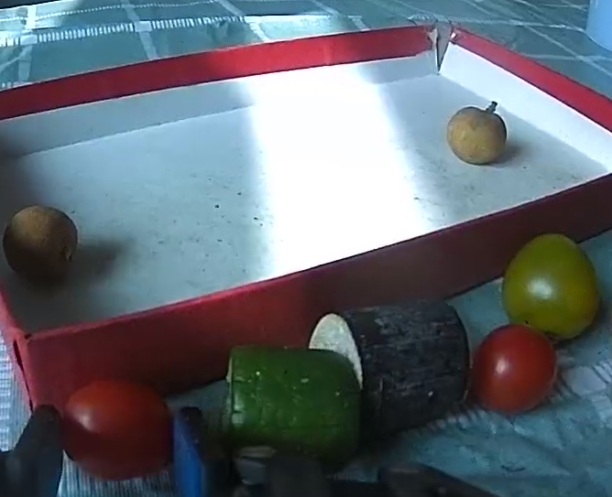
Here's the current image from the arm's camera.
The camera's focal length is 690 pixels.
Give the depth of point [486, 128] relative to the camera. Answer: The z-distance from the camera to point [486, 128] is 33 cm.
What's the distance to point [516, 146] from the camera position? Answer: The depth of point [516, 146] is 36 cm.
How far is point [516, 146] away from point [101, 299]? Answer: The actual distance between point [516, 146] and point [101, 299] is close to 25 cm.
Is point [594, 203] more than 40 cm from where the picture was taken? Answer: No
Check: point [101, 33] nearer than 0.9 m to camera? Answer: Yes
